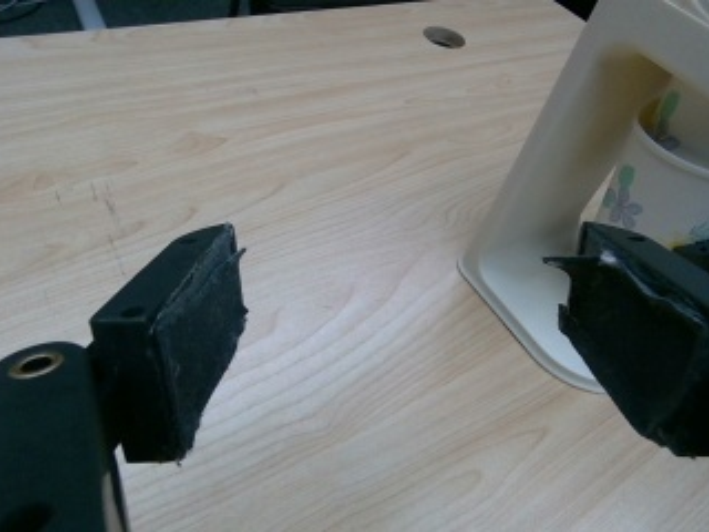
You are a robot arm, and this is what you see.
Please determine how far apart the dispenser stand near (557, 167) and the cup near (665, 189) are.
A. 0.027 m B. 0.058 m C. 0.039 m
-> B.
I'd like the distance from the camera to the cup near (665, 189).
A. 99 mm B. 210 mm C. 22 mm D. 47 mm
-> B.
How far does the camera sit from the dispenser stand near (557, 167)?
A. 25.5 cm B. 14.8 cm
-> A.
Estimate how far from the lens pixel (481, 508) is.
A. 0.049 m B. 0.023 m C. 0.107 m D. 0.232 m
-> D.
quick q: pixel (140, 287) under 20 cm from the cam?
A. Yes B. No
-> A.
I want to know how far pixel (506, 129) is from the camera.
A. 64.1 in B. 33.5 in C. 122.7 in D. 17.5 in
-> D.
